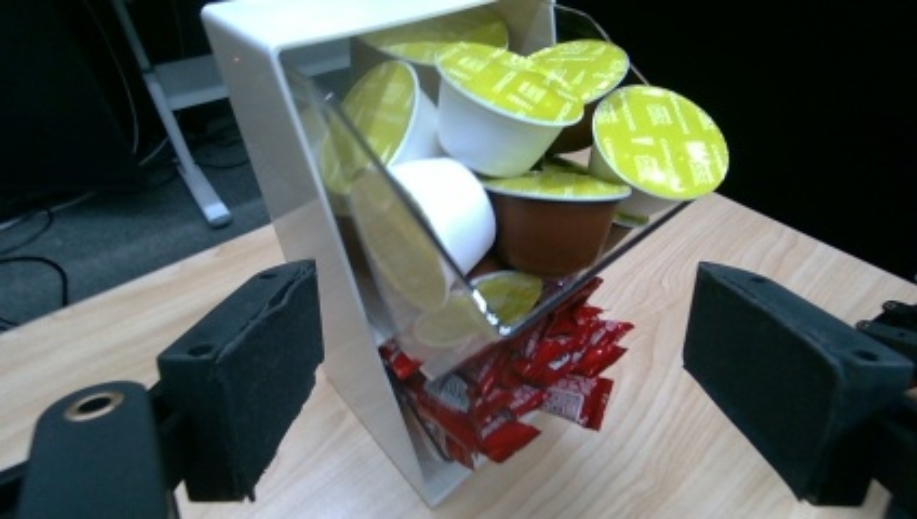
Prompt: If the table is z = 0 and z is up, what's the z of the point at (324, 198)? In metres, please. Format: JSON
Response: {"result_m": 0.200}

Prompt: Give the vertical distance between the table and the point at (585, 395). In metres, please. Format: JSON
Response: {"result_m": 0.093}

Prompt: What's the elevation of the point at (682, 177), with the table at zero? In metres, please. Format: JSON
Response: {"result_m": 0.210}

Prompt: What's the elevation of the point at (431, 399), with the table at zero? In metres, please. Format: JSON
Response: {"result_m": 0.107}

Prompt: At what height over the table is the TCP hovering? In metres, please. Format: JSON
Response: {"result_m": 0.220}

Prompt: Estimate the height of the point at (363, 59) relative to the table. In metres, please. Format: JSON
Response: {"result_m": 0.238}

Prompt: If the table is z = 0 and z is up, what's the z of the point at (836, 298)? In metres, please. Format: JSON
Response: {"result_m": 0.000}

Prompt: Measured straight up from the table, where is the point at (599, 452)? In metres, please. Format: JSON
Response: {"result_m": 0.000}

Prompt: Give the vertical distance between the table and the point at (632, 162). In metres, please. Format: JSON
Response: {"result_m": 0.214}

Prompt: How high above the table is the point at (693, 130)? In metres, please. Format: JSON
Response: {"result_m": 0.217}

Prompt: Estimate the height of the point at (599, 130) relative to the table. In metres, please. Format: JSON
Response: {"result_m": 0.220}

